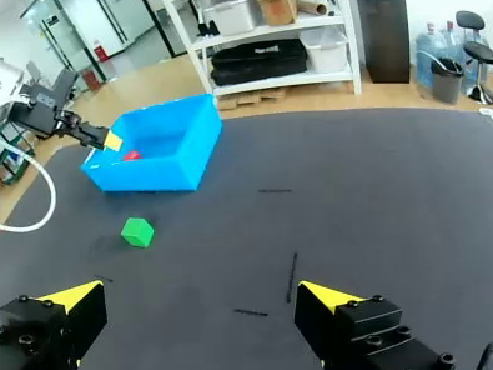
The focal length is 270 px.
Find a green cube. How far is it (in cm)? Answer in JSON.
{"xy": [139, 234], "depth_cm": 35.3}
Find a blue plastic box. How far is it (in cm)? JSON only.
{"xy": [175, 134], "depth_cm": 52.7}
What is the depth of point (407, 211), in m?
0.25
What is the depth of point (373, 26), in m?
1.20
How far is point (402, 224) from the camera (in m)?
0.24
